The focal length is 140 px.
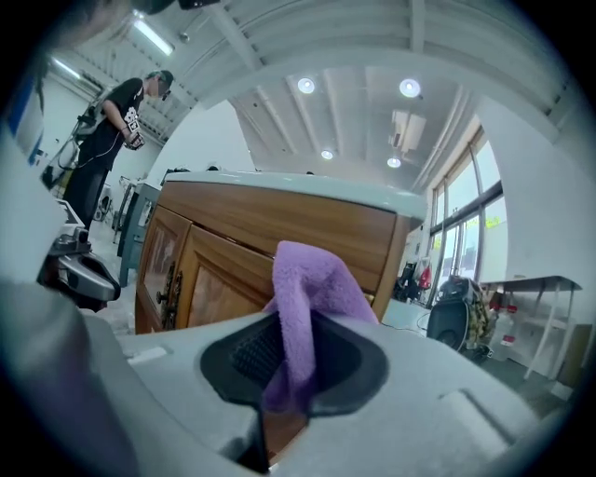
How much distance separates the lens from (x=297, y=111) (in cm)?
359.1

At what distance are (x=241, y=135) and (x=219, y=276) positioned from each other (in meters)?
4.746

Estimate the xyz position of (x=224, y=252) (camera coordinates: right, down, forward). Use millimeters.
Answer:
(-92, 16, 160)

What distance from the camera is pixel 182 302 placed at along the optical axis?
17.7 cm

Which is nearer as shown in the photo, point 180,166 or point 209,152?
point 180,166

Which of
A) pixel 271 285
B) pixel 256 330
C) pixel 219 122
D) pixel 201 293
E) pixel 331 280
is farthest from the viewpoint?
pixel 219 122

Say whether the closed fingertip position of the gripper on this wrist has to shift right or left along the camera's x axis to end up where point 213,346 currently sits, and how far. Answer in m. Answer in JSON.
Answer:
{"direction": "left", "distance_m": 0.029}

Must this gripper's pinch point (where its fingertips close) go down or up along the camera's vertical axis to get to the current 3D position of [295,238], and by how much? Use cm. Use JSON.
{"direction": "up", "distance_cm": 5.4}

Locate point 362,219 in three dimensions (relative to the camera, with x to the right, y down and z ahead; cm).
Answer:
(5.6, -1.8, 11.8)

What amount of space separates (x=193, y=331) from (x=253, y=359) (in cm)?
3.7

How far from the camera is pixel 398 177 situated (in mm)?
4708

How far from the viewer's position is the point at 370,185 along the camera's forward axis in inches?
4.84

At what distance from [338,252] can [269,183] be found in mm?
116

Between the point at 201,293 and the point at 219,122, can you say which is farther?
the point at 219,122

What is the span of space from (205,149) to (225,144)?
2.233ft

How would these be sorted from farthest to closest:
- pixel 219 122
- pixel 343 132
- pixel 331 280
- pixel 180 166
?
1. pixel 343 132
2. pixel 219 122
3. pixel 180 166
4. pixel 331 280

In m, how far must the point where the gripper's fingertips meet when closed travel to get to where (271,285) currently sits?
0.032

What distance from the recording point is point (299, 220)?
0.453 feet

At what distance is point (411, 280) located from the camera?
334.4 cm

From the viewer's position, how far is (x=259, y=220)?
0.506 ft

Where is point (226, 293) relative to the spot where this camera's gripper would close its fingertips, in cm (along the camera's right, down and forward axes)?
(-8.3, 1.2, 4.9)

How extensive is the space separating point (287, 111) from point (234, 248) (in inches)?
214.54

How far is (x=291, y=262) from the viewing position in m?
0.092

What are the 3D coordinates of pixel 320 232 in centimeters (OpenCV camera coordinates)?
(1.9, -0.7, 12.8)

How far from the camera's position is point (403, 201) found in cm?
10.9
